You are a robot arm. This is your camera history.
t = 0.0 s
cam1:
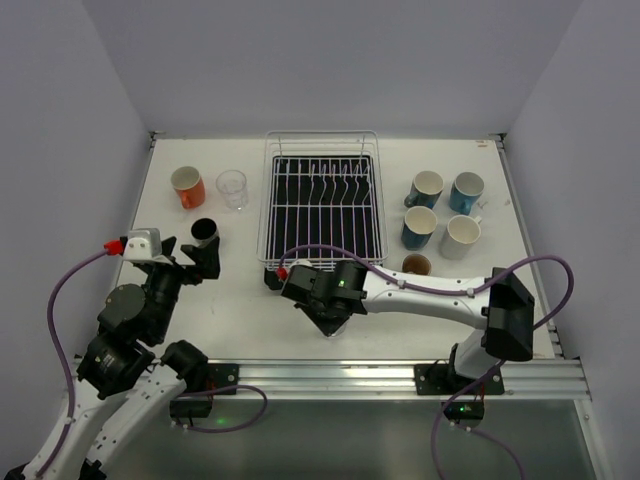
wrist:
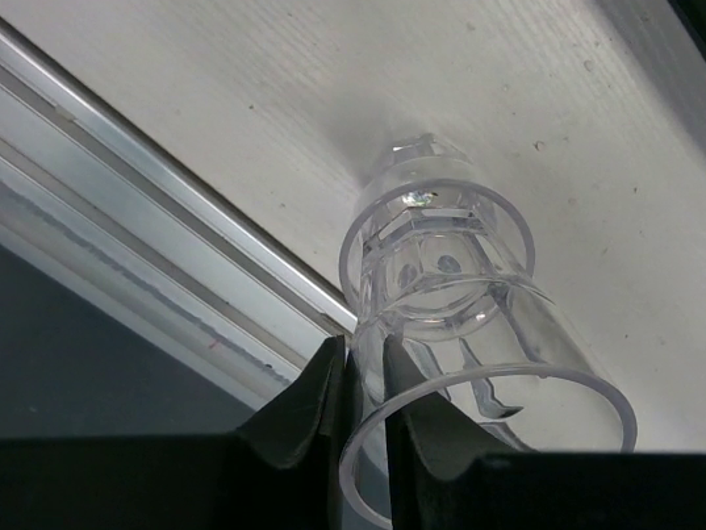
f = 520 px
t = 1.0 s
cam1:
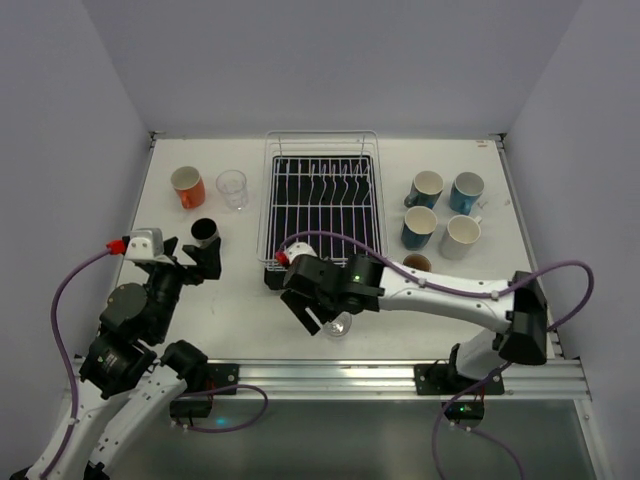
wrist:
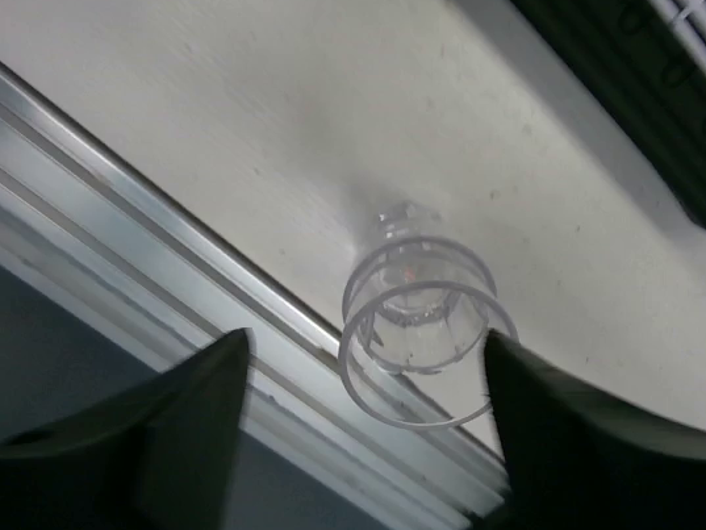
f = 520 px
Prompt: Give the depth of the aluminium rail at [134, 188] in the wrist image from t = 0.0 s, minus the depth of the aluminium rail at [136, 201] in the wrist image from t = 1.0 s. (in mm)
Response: -35 mm

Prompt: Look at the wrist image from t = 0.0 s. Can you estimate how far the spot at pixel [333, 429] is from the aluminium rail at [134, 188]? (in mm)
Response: 181 mm

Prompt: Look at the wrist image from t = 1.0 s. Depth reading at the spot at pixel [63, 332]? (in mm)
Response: 298 mm

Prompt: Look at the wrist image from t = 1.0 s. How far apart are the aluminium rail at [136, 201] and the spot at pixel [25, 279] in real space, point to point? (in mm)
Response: 80 mm

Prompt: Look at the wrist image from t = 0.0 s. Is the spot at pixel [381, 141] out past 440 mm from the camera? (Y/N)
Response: N

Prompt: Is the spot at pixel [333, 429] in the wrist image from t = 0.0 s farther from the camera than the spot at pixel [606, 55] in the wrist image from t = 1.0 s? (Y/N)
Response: N

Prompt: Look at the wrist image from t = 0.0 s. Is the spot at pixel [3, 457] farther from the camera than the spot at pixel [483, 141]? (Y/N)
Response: N

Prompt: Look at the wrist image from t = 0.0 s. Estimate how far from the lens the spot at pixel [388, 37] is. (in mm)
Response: 196 mm

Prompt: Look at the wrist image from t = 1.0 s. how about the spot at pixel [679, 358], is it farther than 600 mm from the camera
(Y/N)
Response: N

